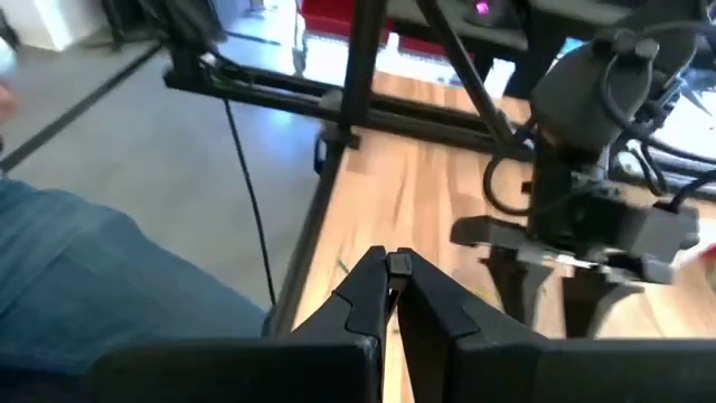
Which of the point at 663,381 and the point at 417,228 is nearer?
the point at 663,381

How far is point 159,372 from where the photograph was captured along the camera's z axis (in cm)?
3.4

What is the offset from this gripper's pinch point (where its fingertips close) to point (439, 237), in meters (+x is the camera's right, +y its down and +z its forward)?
(0.080, 0.023, 0.297)

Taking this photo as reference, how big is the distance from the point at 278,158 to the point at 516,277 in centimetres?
149.1

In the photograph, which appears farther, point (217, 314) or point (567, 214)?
point (217, 314)

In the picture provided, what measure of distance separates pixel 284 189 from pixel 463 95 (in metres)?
1.03

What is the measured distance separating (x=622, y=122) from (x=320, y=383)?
260 millimetres

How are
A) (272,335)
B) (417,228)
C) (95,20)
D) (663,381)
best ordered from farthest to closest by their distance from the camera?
(95,20)
(417,228)
(272,335)
(663,381)

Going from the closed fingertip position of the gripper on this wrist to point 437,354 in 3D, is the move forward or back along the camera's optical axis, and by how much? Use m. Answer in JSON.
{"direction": "back", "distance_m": 0.044}

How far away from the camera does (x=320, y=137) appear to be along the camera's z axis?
495mm

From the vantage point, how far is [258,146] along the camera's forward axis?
5.596ft

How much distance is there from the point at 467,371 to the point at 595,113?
0.768 feet

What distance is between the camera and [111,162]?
150.4 centimetres

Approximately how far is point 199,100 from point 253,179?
2.236 ft

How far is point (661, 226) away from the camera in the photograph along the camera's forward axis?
231 millimetres

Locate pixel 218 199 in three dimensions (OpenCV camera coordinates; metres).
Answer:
(-0.558, -0.004, 1.444)

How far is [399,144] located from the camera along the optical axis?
0.52 m

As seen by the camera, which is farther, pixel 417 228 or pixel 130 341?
pixel 130 341

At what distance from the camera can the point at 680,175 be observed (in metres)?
0.53

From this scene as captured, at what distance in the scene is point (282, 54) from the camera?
7.859ft

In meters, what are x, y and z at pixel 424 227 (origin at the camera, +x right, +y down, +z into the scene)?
(0.075, 0.031, 0.413)

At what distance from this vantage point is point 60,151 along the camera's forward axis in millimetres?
1510

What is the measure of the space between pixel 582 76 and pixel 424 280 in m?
0.22

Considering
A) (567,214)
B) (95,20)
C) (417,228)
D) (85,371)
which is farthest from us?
(95,20)

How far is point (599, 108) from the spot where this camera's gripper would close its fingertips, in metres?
0.20

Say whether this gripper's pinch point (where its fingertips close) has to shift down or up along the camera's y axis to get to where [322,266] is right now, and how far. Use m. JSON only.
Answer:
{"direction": "down", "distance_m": 0.047}

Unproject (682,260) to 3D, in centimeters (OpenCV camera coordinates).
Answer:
(39.4, 7.2, 43.5)
